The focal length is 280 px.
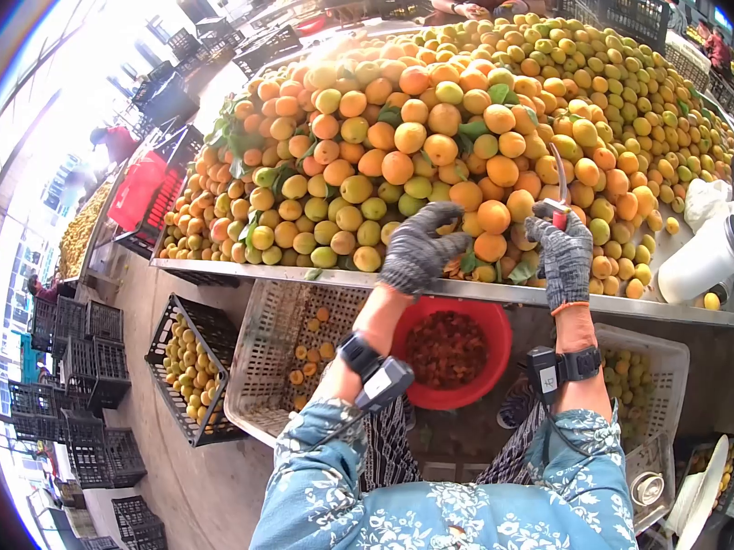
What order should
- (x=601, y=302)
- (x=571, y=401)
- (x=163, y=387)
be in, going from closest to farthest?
(x=571, y=401), (x=601, y=302), (x=163, y=387)

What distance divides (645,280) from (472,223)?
1.212 ft

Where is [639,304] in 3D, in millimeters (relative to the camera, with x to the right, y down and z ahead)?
(494, 44, 333)

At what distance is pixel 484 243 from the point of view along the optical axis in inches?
15.65

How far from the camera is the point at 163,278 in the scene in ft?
4.471

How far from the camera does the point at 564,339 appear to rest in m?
0.265

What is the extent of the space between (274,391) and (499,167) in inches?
35.22

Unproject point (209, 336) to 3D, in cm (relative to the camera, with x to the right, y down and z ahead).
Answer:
(-54.6, 20.1, 84.9)

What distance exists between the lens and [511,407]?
563 millimetres

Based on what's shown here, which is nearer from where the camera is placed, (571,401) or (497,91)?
(571,401)

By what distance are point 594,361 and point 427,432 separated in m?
0.637

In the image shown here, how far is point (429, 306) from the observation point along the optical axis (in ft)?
2.759

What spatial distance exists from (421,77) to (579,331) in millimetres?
443

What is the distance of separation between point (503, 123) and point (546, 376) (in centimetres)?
35.6

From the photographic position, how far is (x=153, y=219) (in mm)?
741

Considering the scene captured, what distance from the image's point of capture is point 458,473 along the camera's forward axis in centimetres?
64.9

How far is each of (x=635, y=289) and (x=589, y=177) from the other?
0.720ft

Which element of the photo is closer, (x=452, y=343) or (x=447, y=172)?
(x=447, y=172)

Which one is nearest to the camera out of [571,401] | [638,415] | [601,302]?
[571,401]

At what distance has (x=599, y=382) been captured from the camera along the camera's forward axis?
0.737 feet

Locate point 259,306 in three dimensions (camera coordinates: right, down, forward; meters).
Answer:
(-0.308, 0.088, 0.764)

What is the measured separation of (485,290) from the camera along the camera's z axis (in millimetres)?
515
